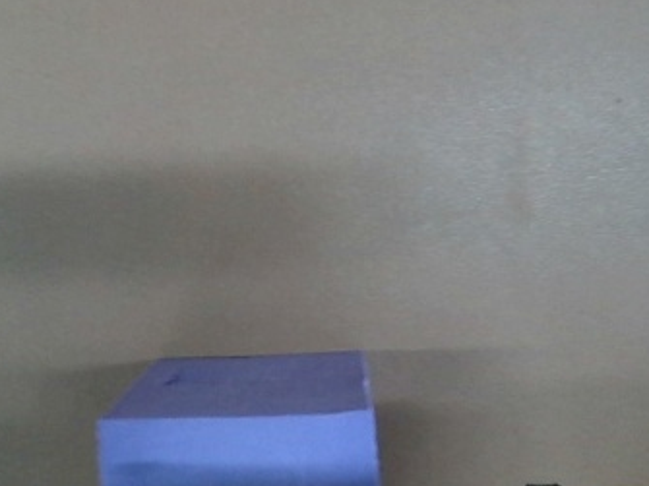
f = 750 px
**What distance separates the spot at pixel (80, 357) from the camera?**
22cm.

**Check whether the spot at pixel (146, 411) lies at a greater depth than the spot at pixel (545, 82).**
No.

**Tell me how far into the scene the spot at pixel (6, 275) sits, measured from the camera.**
22cm.

